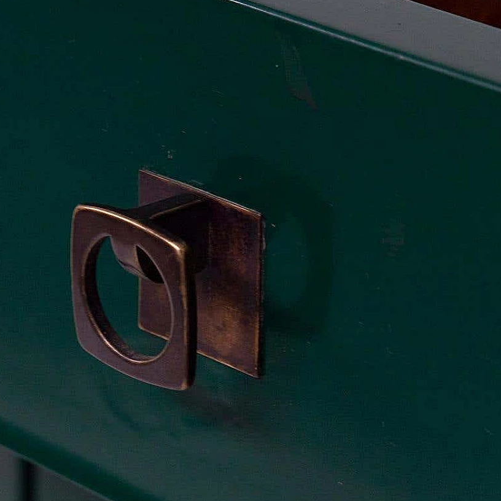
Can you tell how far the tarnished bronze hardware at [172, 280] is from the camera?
54.2cm.
